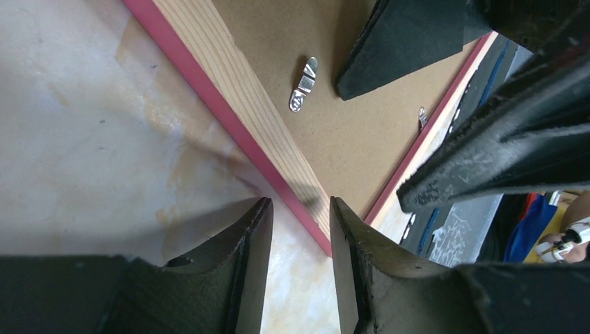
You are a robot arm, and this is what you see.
what's the real distance the point at (221, 253) to the point at (154, 305)
Use cm. Just the number.
4.4
Say the depth of the point at (154, 305). Use cm. Just the number.
3.7
Distance of the point at (521, 156) from camera < 5.8 cm? Return a boolean.
false
How far does the camera sit from the point at (392, 156)? Use cm. Just the number.
21.8
Depth to the point at (355, 252), please. Use cm. Just the number.
8.5
Which of the point at (221, 253) or the point at (131, 194) is the shorter distance from the camera?
point at (221, 253)
Please give distance of the point at (392, 156) from the point at (355, 252). Use cm. Just the number.
14.7
Taking 6 cm as the threshold, is the point at (27, 177) beyond it from the camera? Return a boolean.
true
